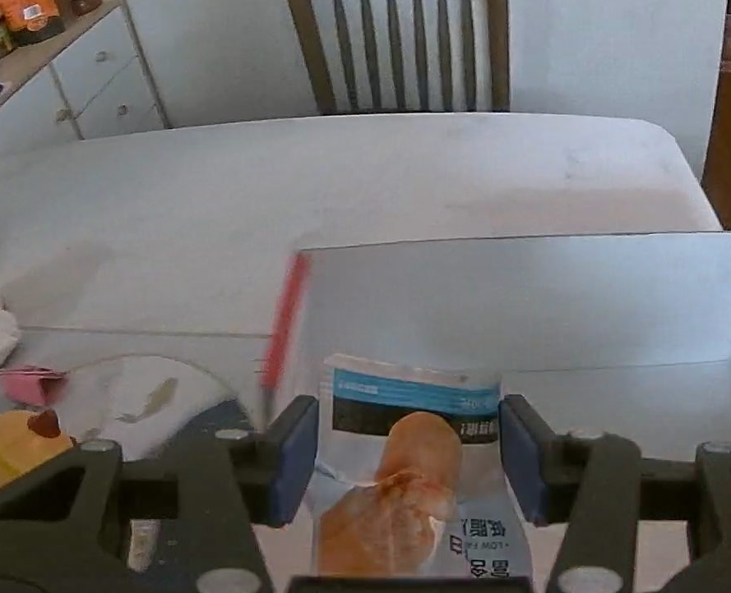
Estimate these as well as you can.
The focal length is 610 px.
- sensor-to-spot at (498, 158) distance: 54.1 centimeters.
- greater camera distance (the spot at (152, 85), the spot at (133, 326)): The spot at (152, 85).
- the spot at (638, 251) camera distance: 29.7 centimeters.
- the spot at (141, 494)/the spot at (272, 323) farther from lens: The spot at (272, 323).
